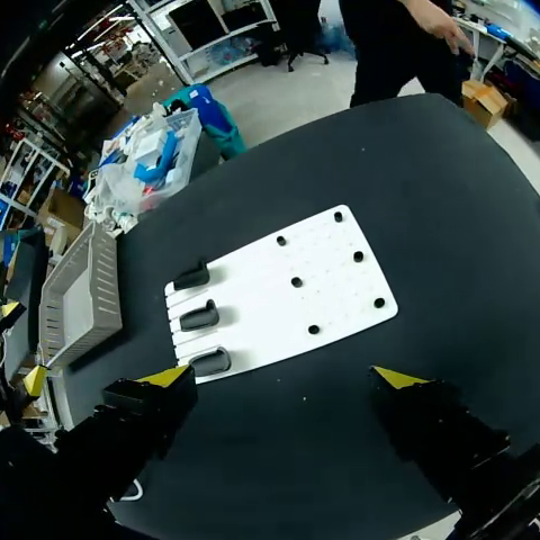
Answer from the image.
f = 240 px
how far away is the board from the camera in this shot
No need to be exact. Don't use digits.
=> Twenty-nine centimetres
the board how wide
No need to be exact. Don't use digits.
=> Sixteen centimetres
